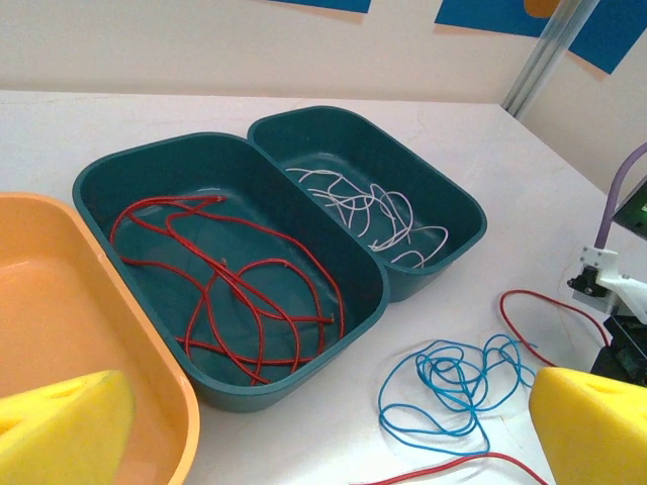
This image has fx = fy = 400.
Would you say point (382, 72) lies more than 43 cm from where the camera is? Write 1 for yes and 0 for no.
1
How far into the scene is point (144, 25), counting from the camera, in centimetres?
The camera is 48 cm from point (144, 25).
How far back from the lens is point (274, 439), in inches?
Depth: 11 in.
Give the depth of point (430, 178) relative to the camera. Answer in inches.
It's about 17 in away.
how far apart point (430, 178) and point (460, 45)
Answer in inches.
Approximately 15 in.
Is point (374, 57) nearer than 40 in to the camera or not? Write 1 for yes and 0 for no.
1
